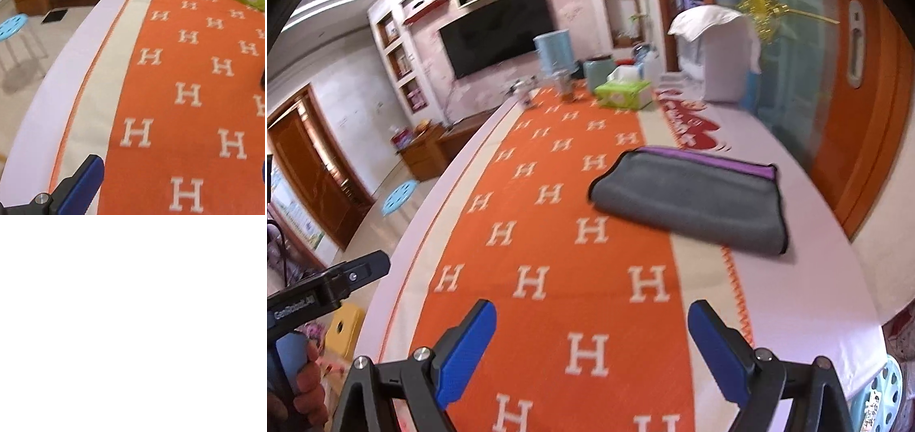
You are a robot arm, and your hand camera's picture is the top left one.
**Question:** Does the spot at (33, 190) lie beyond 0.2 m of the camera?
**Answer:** yes

